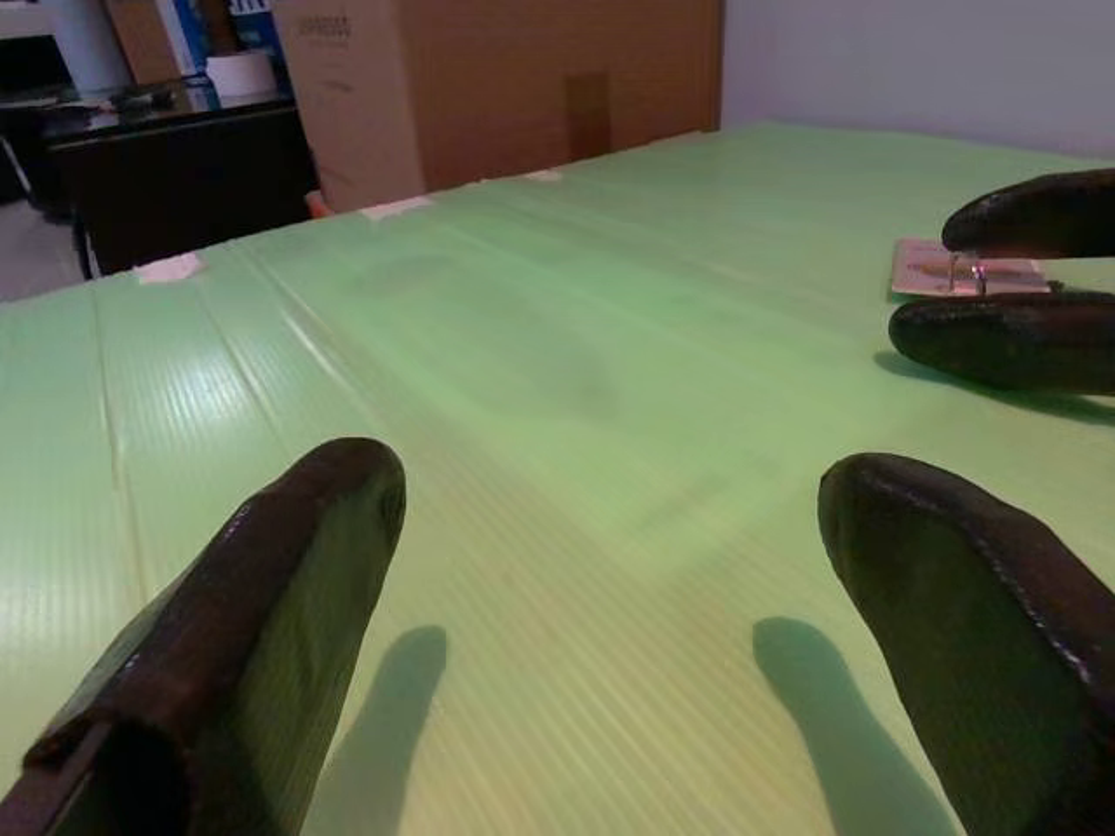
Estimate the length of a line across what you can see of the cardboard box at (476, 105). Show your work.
Actual size ≈ 46.8 cm
Edges: (298, 105), (718, 105)
Size in the image = 718 - 298 = 420 px
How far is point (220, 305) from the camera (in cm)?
33.0
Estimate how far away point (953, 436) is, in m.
0.191
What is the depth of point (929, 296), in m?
0.273
